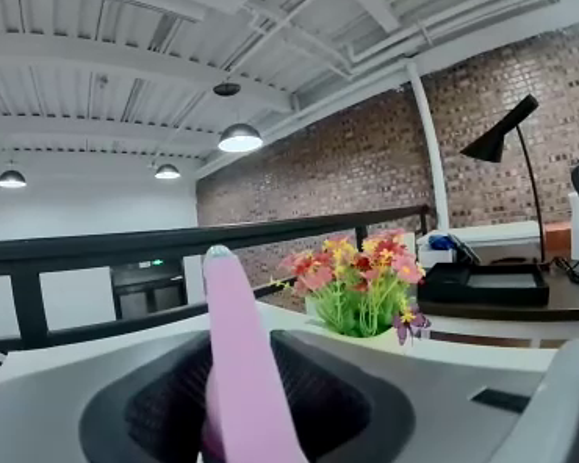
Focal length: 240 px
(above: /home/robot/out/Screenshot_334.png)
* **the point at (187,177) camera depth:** 5.44 metres.
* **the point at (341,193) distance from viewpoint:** 3.39 metres.
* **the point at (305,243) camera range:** 3.59 metres.
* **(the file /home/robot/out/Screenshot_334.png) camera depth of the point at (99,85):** 2.09 metres.
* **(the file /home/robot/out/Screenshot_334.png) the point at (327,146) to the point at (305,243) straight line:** 1.50 metres.
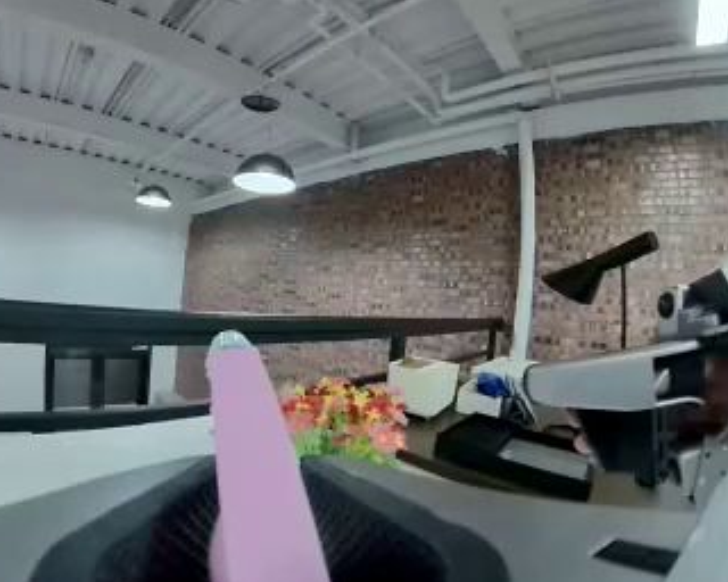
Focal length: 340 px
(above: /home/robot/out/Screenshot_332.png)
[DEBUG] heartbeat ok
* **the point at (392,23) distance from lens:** 2.24 metres.
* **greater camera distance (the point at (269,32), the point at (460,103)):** The point at (460,103).
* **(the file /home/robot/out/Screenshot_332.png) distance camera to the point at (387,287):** 3.59 metres.
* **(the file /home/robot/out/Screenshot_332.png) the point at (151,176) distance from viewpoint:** 4.64 metres.
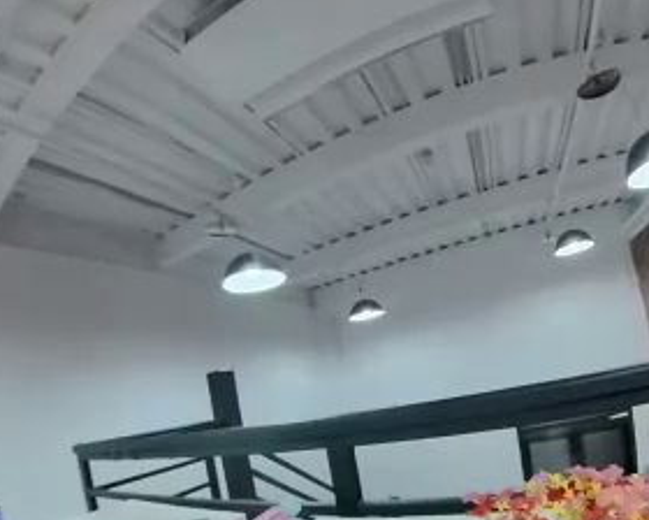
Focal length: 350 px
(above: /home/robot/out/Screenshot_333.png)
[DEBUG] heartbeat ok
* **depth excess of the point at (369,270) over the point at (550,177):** 1.93 metres.
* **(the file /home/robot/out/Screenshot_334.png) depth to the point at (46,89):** 1.70 metres.
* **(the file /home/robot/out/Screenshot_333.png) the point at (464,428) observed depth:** 0.67 metres.
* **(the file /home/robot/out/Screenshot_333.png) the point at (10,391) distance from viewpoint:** 1.93 metres.
